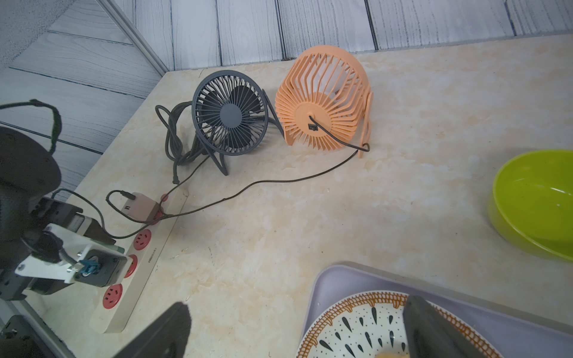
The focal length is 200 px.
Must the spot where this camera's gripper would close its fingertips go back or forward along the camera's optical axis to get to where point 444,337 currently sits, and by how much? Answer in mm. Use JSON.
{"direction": "back", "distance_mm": 26}

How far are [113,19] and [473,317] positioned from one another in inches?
38.34

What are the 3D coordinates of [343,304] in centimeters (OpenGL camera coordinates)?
(6.5, -11.5, -22.0)

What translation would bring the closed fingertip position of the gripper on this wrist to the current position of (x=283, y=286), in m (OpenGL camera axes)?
(-0.006, -0.073, -0.186)

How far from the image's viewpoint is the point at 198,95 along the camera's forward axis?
0.333 m

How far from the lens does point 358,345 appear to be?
0.707 ft

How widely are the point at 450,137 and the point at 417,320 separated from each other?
0.316 metres

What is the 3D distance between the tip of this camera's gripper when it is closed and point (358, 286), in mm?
187

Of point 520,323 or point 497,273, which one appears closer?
point 520,323

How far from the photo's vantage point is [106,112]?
61.7 cm

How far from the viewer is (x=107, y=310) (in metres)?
0.323

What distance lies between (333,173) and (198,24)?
54.9 centimetres

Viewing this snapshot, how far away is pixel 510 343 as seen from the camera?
0.191m

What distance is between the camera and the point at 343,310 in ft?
0.717

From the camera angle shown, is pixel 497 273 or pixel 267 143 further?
pixel 267 143

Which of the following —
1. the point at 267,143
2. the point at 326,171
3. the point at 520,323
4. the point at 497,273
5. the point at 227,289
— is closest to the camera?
the point at 520,323

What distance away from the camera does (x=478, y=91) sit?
31.7 cm

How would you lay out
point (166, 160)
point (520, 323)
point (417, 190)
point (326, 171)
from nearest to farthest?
point (520, 323) → point (417, 190) → point (326, 171) → point (166, 160)

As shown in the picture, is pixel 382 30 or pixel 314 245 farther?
pixel 382 30

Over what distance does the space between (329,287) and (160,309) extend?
0.273 metres

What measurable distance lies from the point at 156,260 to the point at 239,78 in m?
0.338

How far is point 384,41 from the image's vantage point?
0.428m

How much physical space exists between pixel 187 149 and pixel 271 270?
34.7cm

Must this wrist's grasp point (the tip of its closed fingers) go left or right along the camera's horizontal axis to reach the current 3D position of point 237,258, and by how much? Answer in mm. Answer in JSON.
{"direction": "left", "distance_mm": 79}

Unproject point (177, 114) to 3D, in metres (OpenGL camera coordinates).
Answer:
(-0.245, 0.164, -0.462)

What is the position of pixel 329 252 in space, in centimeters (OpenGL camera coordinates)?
(6.4, -8.1, -28.1)

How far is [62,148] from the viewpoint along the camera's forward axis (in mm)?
557
